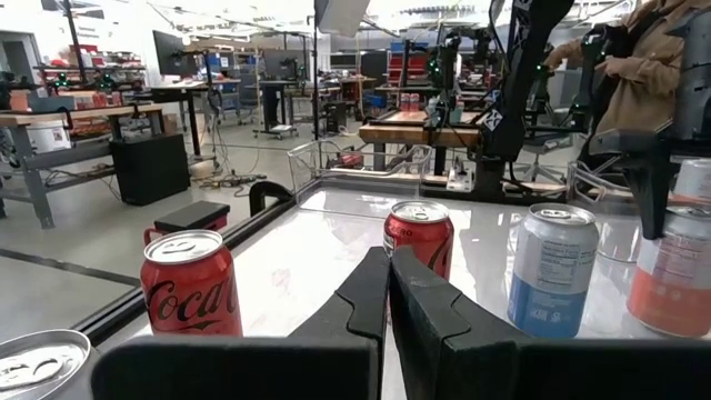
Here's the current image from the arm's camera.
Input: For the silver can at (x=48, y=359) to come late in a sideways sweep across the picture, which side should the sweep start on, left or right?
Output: Right.
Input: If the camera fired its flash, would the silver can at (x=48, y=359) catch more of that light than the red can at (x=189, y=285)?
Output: Yes.
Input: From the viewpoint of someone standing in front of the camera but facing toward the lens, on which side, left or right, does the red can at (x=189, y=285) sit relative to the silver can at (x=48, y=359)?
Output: Left.
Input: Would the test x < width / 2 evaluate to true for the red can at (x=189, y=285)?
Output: Yes.
